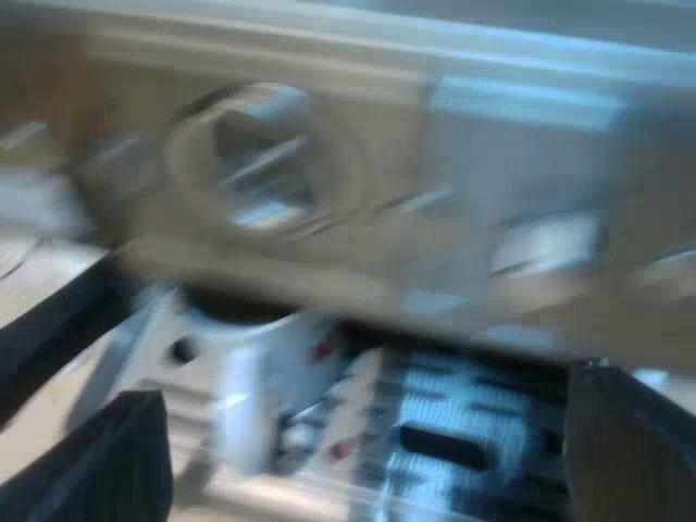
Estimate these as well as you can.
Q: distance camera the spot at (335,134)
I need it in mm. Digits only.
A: 155
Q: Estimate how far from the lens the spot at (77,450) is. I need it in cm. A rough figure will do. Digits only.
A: 9
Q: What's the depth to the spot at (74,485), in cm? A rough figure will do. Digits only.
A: 8
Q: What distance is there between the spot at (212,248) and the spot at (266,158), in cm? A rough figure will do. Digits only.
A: 5
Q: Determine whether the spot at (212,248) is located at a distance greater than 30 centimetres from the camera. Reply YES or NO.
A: NO
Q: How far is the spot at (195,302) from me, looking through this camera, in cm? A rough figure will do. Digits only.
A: 32
